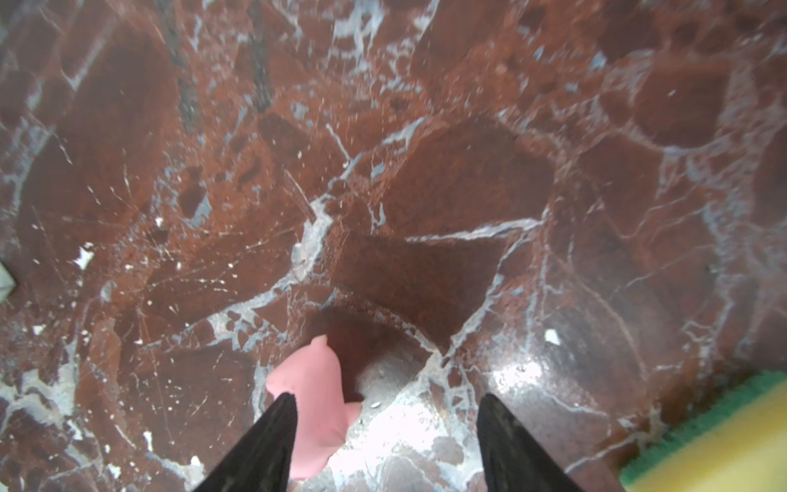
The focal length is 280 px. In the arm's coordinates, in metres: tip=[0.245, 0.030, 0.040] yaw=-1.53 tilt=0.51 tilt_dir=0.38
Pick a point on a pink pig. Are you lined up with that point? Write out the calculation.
Pink pig: at (307, 374)
Where the gripper would land: (393, 364)
Offset right in the image ~ -0.033 m
Offset up in the image ~ 0.001 m
Image right, in the arm's axes = (cos(yaw), sin(yaw)) = (cos(-1.53), sin(-1.53)) = (0.041, -0.999)
Image up, in the arm's axes = (-sin(yaw), cos(yaw)) = (0.999, 0.041)
Move = offset right * image right + offset up * image up = -0.033 * (0.041, -0.999) + 0.001 * (0.999, 0.041) = (0.000, 0.033) m
New position = tip + move = (0.245, 0.030) + (0.000, 0.033) = (0.245, 0.063) m
Length of the move = sqrt(0.000**2 + 0.033**2) = 0.033 m
Lined up (within 0.02 m)? 0.033 >= 0.02, so no
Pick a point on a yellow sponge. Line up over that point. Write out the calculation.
Yellow sponge: at (711, 455)
Where the gripper would land: (393, 364)
Offset right in the image ~ 0.113 m
Offset up in the image ~ -0.016 m
Image right, in the arm's axes = (cos(yaw), sin(yaw)) = (cos(-1.53), sin(-1.53)) = (0.041, -0.999)
Image up, in the arm's axes = (-sin(yaw), cos(yaw)) = (0.999, 0.041)
Move = offset right * image right + offset up * image up = 0.113 * (0.041, -0.999) + (-0.016) * (0.999, 0.041) = (-0.011, -0.114) m
New position = tip + move = (0.245, 0.030) + (-0.011, -0.114) = (0.234, -0.084) m
Length of the move = sqrt((-0.011)**2 + (-0.114)**2) = 0.115 m
Lined up already (within 0.02 m)? 0.115 >= 0.02, so no
